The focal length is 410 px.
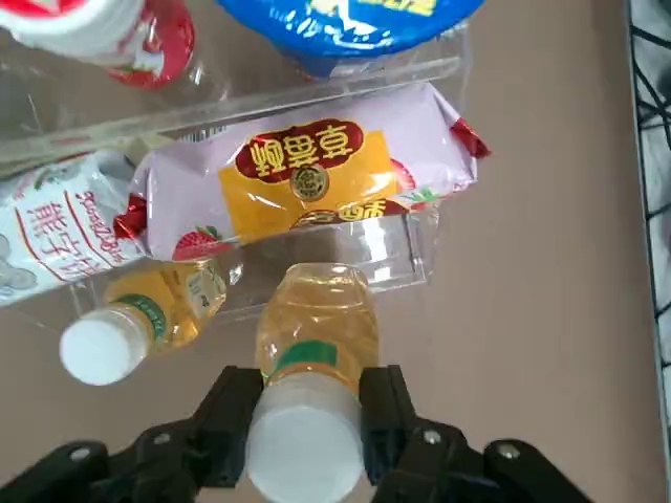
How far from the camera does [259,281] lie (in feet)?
1.24

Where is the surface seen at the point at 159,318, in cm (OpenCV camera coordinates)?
(-11.4, 4.0, 25.7)

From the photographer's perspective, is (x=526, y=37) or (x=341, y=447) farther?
(x=526, y=37)

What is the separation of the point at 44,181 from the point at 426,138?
0.19 m

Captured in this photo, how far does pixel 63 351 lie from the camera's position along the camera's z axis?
0.22 metres

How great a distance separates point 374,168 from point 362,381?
0.10 meters

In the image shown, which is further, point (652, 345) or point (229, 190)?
point (652, 345)

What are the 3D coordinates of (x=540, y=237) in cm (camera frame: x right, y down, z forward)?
(19.4, -1.8, 38.8)

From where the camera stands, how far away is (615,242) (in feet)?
1.29

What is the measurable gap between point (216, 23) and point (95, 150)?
192mm

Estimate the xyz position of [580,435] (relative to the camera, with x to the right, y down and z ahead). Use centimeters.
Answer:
(26.0, 19.3, 43.2)

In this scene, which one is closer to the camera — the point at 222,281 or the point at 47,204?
the point at 47,204

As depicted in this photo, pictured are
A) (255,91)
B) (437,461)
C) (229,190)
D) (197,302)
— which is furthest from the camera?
(255,91)

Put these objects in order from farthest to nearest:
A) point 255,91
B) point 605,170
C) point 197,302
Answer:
point 605,170
point 255,91
point 197,302

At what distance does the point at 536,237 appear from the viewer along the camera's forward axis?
1.272 ft

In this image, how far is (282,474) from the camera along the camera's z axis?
116mm

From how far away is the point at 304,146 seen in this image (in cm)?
19.3

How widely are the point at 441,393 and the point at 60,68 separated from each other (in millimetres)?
456

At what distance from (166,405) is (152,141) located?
0.29 meters

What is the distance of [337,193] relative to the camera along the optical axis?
7.64 inches

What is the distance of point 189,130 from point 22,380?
342 millimetres

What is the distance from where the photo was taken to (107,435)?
1.310 feet

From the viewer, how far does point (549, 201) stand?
38.2 cm
